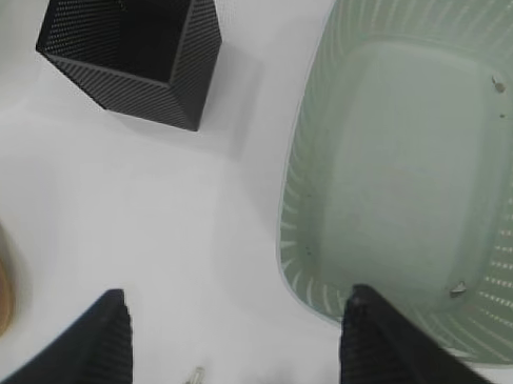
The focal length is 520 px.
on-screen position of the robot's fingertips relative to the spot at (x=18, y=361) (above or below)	above
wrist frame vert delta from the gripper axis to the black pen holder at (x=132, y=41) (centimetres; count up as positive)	1.9
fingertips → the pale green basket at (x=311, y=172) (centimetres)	23.8
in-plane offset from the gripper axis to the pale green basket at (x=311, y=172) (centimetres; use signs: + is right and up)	5.7, -5.8
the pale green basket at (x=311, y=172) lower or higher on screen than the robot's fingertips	higher
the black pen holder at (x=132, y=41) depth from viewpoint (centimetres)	37.0
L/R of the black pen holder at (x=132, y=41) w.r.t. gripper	left
